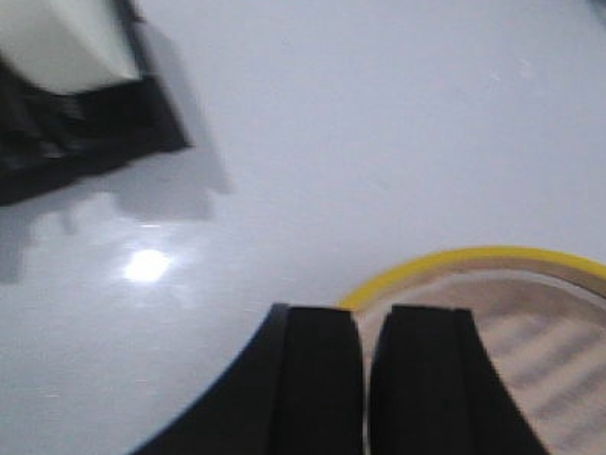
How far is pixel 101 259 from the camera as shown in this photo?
1.539 ft

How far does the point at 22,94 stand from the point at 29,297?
130mm

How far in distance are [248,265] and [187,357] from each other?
0.064m

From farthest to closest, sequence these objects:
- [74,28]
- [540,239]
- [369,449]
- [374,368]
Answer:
[540,239] → [74,28] → [374,368] → [369,449]

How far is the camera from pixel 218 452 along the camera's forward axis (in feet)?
0.265

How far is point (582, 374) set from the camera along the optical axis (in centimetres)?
29.7

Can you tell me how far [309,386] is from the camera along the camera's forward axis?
96 mm

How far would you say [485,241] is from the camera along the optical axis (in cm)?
45.5

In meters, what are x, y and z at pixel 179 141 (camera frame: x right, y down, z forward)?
(-0.078, -0.055, 0.487)

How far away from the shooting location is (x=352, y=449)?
0.279 ft

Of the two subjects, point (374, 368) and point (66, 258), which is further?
point (66, 258)

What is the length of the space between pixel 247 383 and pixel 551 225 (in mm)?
396

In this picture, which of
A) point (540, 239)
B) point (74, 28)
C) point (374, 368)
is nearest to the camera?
point (374, 368)

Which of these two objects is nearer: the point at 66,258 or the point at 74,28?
the point at 74,28

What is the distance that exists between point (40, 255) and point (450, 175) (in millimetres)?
257

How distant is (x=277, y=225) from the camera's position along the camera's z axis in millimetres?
470

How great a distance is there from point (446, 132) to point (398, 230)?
0.077 metres

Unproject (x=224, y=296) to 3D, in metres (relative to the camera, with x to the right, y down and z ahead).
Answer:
(-0.046, 0.041, 0.455)

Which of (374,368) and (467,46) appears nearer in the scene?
(374,368)

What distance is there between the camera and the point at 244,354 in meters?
0.102

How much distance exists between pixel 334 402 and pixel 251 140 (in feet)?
1.350

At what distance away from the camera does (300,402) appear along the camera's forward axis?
93mm

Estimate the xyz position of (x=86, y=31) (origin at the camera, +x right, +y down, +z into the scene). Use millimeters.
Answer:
(-112, -102, 399)
